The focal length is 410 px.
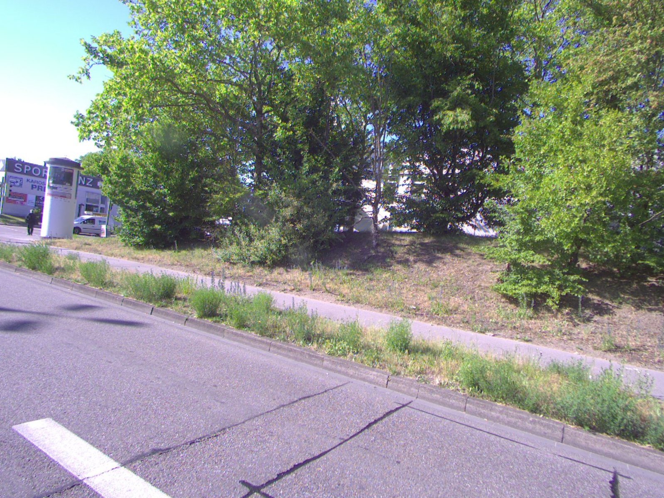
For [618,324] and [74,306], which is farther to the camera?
[618,324]

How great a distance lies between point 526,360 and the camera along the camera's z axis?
5.84 meters

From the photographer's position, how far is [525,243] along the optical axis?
10.2 meters

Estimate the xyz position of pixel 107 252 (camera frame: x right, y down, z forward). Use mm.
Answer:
(-9048, 143, 16879)

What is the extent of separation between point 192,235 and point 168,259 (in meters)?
1.95

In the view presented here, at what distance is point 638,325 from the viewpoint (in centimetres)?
850

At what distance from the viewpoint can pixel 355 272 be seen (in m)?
12.8

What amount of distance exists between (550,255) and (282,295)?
729 centimetres

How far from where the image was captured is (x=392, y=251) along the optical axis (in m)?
13.9

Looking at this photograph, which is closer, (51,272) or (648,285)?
(648,285)

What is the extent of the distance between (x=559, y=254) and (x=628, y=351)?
11.0 ft

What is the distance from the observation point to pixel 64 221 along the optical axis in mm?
21655

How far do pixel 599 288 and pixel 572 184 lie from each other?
9.25 ft

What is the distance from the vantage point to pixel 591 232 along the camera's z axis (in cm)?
903

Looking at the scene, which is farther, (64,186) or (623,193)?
(64,186)

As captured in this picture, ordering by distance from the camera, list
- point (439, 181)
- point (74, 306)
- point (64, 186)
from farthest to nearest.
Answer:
point (64, 186) > point (439, 181) > point (74, 306)

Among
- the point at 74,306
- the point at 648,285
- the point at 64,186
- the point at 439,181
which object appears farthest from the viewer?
the point at 64,186

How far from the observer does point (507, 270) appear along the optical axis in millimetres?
10613

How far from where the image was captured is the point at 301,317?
7.60 metres

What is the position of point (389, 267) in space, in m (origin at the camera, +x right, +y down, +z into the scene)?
(1.84, 0.57, 12.89)

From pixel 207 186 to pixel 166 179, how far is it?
215 centimetres

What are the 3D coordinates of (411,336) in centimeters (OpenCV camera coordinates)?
(121, 129, 617)

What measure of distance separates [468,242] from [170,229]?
12.0 meters
